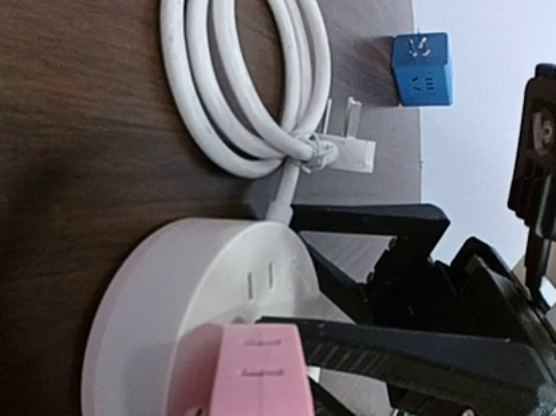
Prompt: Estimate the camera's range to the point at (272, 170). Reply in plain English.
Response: Relative to the camera, the point at (272, 170) sits at a depth of 18.2 cm.

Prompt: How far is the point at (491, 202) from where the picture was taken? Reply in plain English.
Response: Looking through the camera, the point at (491, 202) is about 64.5 cm away.

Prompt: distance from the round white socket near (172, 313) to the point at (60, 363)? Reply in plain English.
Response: distance from the round white socket near (172, 313) to the point at (60, 363) is roughly 3.2 cm

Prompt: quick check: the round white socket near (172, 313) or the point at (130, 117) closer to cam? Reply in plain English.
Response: Comparing the round white socket near (172, 313) with the point at (130, 117), the nearer to the camera is the round white socket near (172, 313).

